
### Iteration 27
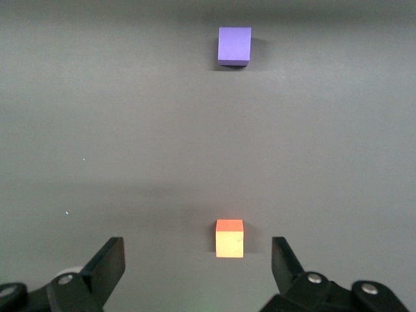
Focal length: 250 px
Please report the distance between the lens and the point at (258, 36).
From the viewpoint of this photo, the point at (258, 36) is 52.7 cm away.

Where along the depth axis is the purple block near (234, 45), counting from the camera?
The purple block near (234, 45) is at a depth of 47.7 cm.


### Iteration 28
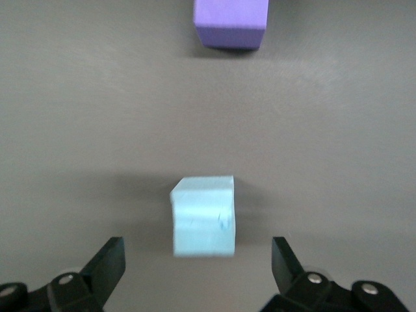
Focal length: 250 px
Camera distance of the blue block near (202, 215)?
The range from the camera to the blue block near (202, 215) is 19.3 cm.

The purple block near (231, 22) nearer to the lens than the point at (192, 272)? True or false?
True.

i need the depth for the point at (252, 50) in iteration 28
The camera is separated from the point at (252, 50) in iteration 28 by 26.5 cm.

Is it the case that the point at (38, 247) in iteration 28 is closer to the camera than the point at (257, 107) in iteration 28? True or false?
False.

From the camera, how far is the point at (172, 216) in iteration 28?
Relative to the camera, the point at (172, 216) in iteration 28 sits at a depth of 29.3 cm.

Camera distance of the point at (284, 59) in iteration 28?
The image puts the point at (284, 59) in iteration 28 at a depth of 26.3 cm.

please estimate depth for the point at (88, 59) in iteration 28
In camera coordinates, the point at (88, 59) in iteration 28 has a depth of 28.2 cm.

